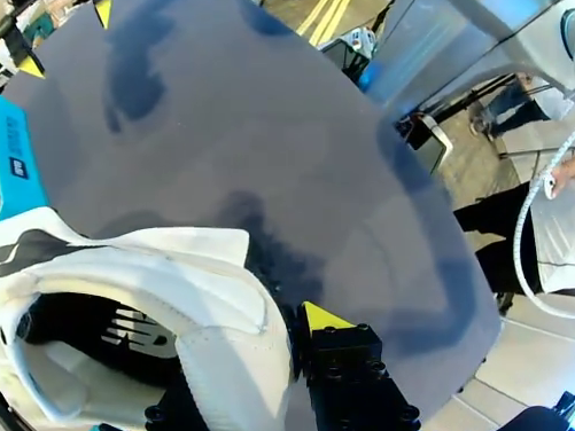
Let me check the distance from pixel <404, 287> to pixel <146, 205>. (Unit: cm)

About 48.2 centimetres

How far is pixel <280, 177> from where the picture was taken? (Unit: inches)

About 15.3 inches

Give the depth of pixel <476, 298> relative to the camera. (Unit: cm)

About 43.5 centimetres

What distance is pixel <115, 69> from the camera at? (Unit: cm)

About 35.7 centimetres

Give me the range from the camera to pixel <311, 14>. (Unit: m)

About 1.322 metres

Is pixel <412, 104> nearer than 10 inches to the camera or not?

No

